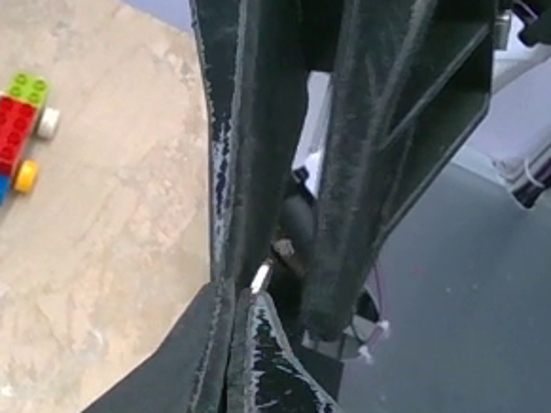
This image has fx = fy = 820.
The distance from the camera to the spot at (529, 55) is 512 mm.
Between the spot at (300, 93) and the spot at (358, 76), the one that comes first in depth is the spot at (358, 76).
The actual distance between the spot at (358, 76) and the spot at (296, 48) is close to 36 mm.
The distance of the spot at (230, 232) from the spot at (540, 122) is about 806 mm.
From the camera's viewpoint, the closer of the spot at (296, 48) and the spot at (542, 99) is the spot at (296, 48).
